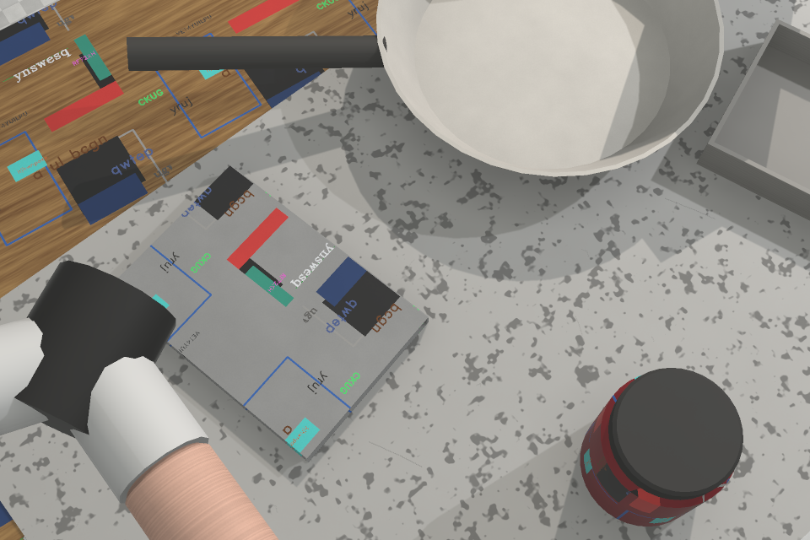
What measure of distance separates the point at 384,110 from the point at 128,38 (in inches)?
7.14

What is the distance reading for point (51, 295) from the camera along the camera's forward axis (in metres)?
0.481

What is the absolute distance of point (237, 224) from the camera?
688mm

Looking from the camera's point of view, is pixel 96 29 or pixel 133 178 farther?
pixel 96 29

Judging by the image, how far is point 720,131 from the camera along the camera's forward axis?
28.63 inches

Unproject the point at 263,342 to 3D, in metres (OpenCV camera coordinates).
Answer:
(-0.090, 0.046, 0.657)

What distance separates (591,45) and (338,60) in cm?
19.0

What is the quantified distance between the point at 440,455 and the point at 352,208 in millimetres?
180

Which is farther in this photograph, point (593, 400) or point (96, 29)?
point (96, 29)

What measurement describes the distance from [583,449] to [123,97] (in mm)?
405

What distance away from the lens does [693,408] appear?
1.826ft

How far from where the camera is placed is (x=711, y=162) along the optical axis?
70.9 centimetres

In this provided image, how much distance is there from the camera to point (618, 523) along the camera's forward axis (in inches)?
24.69

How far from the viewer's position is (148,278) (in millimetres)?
673

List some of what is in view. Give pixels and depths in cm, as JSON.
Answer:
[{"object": "jar", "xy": [661, 447], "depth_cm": 54.9}]

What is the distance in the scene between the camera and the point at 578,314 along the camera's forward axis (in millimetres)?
678

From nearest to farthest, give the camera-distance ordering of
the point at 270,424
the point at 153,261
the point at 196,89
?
the point at 270,424
the point at 153,261
the point at 196,89

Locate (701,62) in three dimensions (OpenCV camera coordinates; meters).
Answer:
(0.206, -0.145, 0.716)
